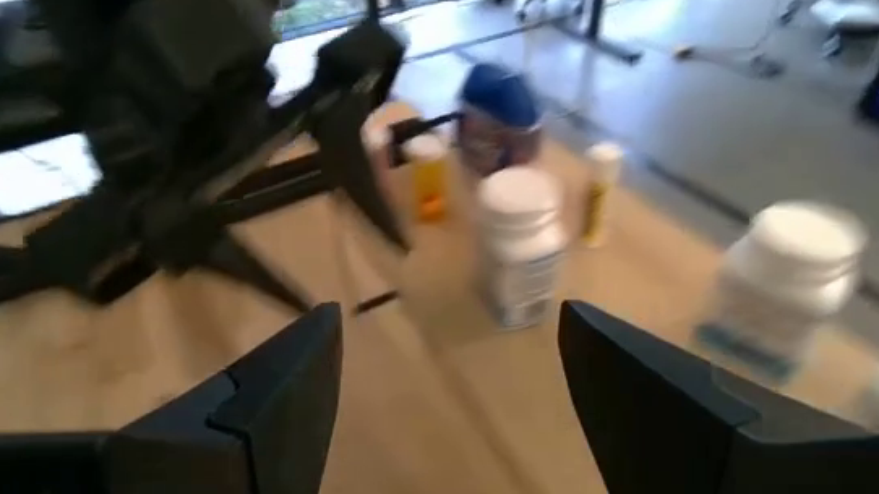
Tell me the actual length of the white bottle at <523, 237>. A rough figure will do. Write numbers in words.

four inches

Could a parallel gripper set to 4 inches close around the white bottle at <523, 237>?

yes

